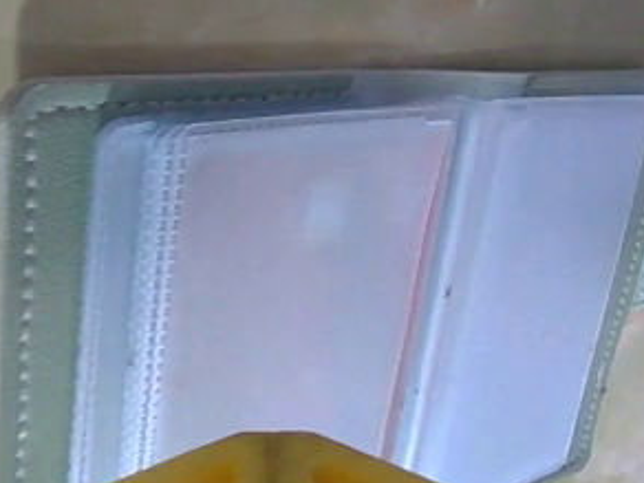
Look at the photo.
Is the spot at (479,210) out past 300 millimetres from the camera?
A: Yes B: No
B

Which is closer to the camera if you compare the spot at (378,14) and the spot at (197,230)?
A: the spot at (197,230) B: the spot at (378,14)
A

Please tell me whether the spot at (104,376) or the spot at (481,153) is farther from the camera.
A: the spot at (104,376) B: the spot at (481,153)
B

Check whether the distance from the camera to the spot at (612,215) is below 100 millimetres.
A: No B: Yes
A

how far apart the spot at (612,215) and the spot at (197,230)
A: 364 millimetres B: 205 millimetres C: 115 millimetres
C

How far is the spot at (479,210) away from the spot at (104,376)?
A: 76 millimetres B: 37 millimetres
A

